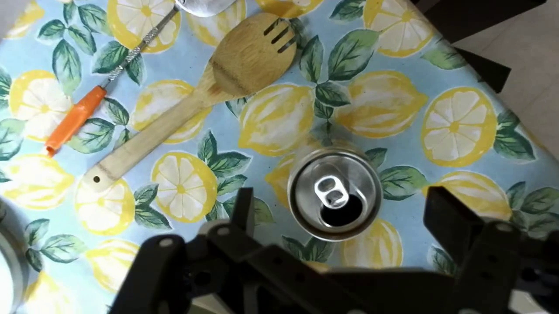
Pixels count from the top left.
Input: Would the lid @ x=334, y=190 go between two walls 10 centimeters apart? True or false?
Output: True
Input: What's the as-the-crow-flies distance from the lid @ x=334, y=190 to the wooden fork-spoon @ x=253, y=56?
Output: 18.8 centimeters
Input: I'm trying to figure out if the wooden fork-spoon @ x=253, y=56 or the lid @ x=334, y=190 is closer to the camera. Which?
Output: The lid
